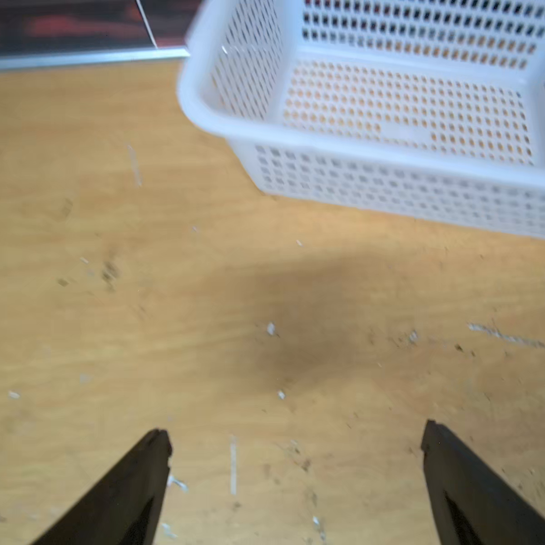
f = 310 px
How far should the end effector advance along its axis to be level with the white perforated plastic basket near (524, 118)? around 0.299 m
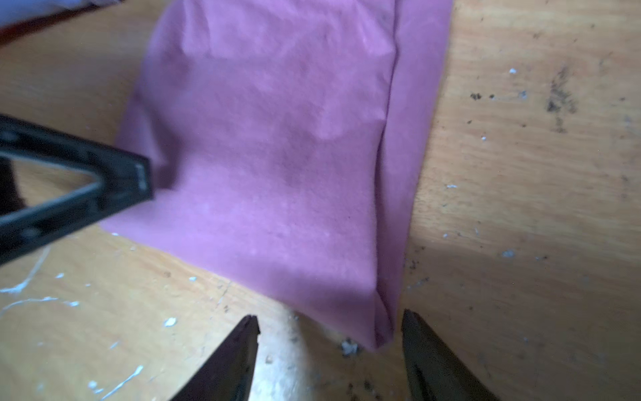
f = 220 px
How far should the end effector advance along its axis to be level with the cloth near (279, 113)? around 0.065 m
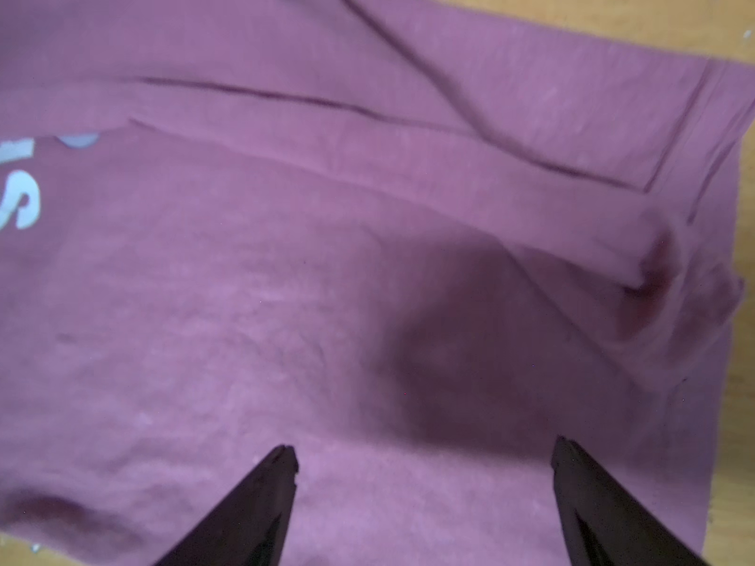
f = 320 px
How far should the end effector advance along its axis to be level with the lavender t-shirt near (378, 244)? around 0.074 m
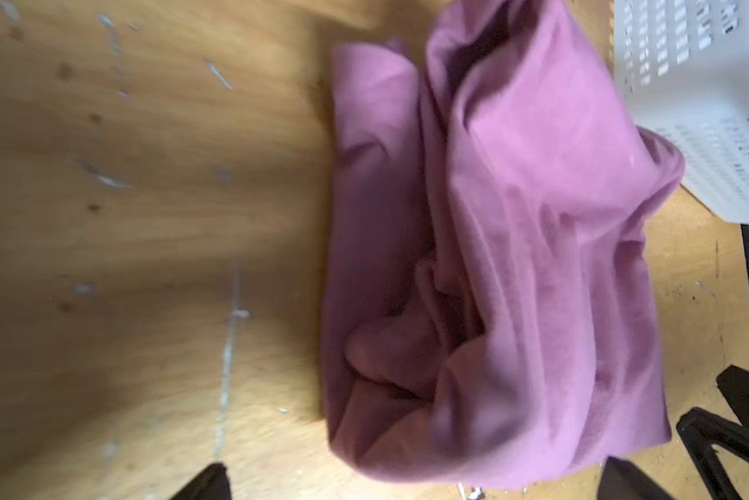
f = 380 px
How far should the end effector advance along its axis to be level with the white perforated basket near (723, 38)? around 0.205 m
